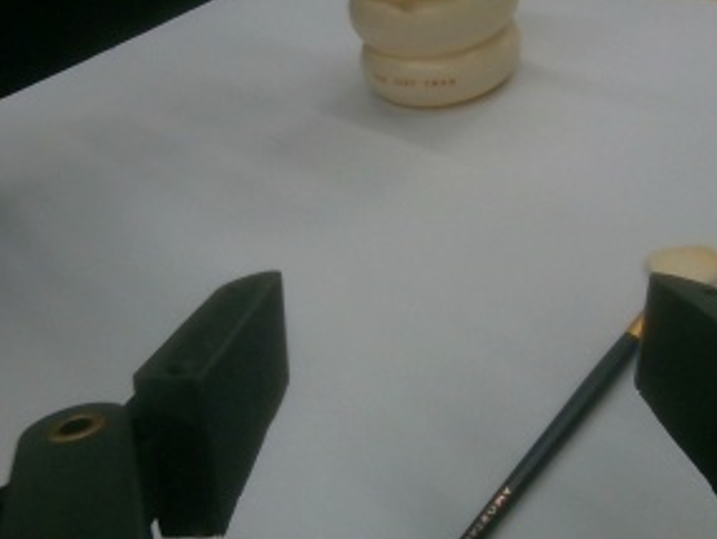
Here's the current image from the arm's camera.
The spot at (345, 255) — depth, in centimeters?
It's roughly 25.8 centimeters from the lens.
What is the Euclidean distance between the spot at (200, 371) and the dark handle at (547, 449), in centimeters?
Looks like 13.2 centimeters.
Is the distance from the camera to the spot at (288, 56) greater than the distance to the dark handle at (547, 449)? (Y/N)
Y
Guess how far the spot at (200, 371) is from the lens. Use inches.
Its depth is about 2.8 inches.
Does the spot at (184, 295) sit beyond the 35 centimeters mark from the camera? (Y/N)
N
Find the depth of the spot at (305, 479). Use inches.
It's 7.3 inches away.
